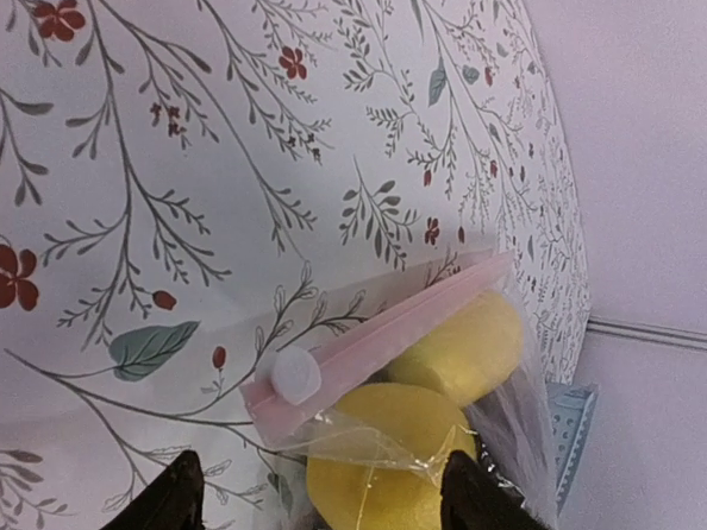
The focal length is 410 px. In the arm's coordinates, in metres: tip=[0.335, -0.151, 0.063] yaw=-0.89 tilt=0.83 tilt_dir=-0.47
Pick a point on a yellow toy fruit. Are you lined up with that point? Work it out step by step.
Yellow toy fruit: at (386, 510)
Spot straight below the gripper: (201, 395)
Offset right in the picture ≈ 0.039 m
Offset up in the picture ≈ -0.042 m
Picture right, in the arm's axes = (cos(yaw), sin(yaw)) = (cos(-0.89), sin(-0.89)) = (0.629, -0.777)
Picture up, in the arm's axes = (-sin(yaw), cos(yaw)) = (0.777, 0.629)
Move = offset right × picture right + offset up × picture up = 0.039 × (0.629, -0.777) + (-0.042) × (0.777, 0.629) = (-0.008, -0.057) m
Goal = tip + move = (0.335, -0.151) + (-0.008, -0.057) = (0.327, -0.208) m
Length of the move = √((-0.008)² + (-0.057)²) = 0.058 m
Lined up (within 0.02 m)? 0.058 ≥ 0.02, so no
